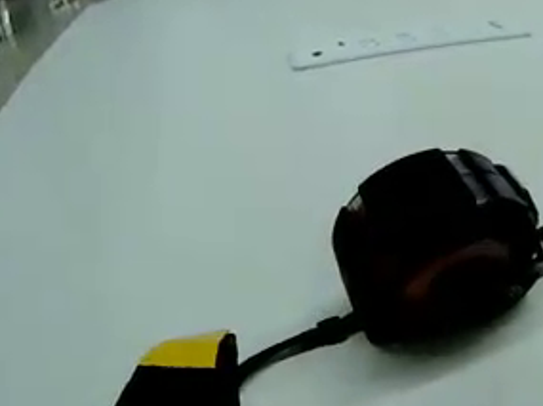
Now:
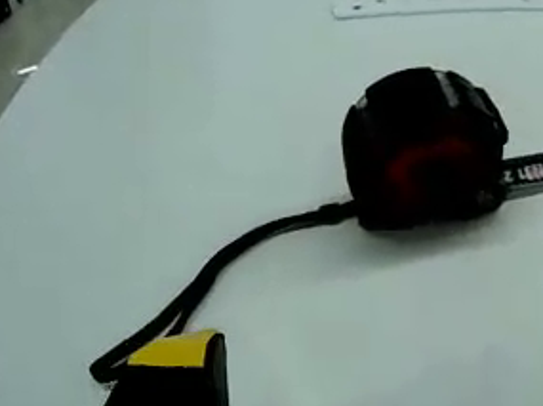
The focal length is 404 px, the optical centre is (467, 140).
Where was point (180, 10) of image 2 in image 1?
[123, 71]
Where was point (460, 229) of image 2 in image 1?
[486, 327]
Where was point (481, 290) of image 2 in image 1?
[526, 395]
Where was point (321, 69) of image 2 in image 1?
[286, 135]
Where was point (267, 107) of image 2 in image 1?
[230, 191]
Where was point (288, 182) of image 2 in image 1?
[271, 290]
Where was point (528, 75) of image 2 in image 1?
[521, 117]
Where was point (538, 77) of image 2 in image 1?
[532, 118]
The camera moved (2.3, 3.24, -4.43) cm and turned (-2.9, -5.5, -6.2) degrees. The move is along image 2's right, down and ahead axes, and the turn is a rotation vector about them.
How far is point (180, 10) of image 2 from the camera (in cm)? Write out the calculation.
Same point in image 1: (123, 71)
Lens distortion: too large to triangulate
Estimated depth ≈ 42.7 cm
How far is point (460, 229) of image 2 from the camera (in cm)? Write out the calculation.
Same point in image 1: (486, 327)
Lens distortion: too large to triangulate
Estimated depth ≈ 23.5 cm
